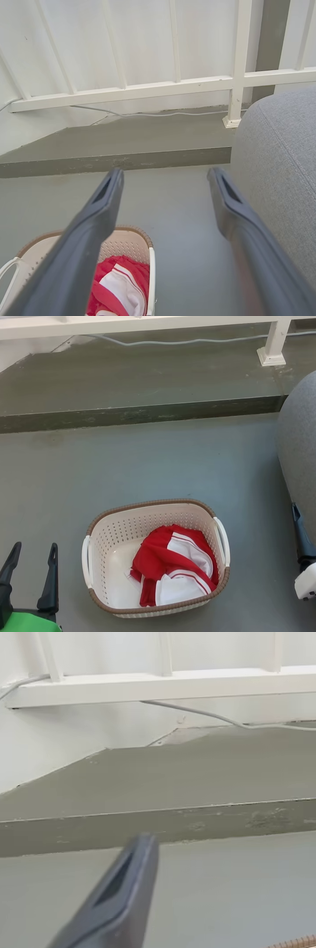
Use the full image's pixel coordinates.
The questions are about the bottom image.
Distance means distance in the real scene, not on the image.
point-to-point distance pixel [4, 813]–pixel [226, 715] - 539 mm
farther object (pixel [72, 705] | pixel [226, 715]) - pixel [226, 715]
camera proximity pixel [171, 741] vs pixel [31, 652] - pixel [31, 652]
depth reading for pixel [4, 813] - 822 mm
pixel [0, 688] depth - 805 mm
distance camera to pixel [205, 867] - 759 mm
